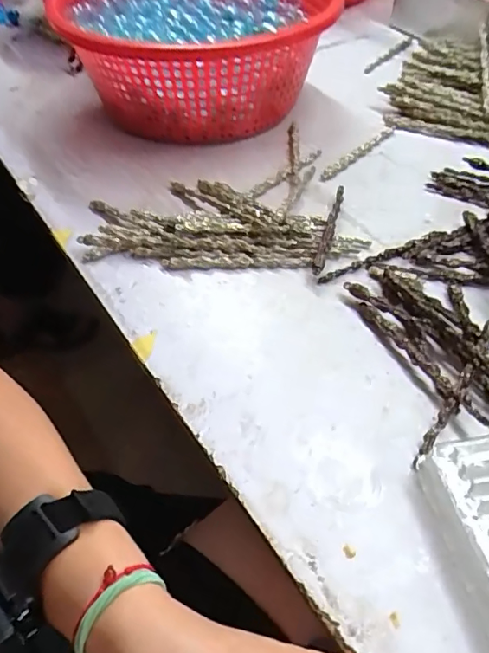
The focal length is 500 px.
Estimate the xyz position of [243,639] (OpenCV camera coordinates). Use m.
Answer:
(0.000, 0.149, 0.231)

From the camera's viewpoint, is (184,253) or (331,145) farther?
(331,145)

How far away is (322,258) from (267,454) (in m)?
0.22

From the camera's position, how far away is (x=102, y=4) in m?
0.68

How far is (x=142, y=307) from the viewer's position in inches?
18.43

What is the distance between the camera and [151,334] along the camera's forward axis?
44.5 centimetres

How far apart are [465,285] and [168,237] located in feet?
0.97

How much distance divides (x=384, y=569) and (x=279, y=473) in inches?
3.58

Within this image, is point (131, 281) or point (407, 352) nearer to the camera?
point (407, 352)

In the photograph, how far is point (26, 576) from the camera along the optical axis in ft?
0.85

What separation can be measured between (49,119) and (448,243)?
1.804 feet

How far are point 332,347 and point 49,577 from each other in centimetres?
27.9

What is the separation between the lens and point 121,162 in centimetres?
63.9

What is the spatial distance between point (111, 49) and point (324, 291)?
347 millimetres

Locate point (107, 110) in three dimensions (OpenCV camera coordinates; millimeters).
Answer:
(-183, -288, 679)

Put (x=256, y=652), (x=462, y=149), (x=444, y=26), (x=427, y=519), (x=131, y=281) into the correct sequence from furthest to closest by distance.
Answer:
(x=444, y=26) → (x=462, y=149) → (x=131, y=281) → (x=427, y=519) → (x=256, y=652)

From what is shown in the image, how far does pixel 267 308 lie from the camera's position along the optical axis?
47.1 cm

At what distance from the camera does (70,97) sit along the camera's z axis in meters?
0.74

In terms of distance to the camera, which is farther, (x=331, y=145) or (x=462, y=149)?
(x=331, y=145)

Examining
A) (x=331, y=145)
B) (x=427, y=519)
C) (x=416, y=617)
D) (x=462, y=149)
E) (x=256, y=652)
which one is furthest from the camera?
(x=331, y=145)

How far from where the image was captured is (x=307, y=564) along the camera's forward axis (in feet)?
1.03

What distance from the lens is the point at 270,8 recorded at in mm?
725

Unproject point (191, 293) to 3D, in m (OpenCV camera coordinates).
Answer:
(-0.051, -0.032, 0.487)
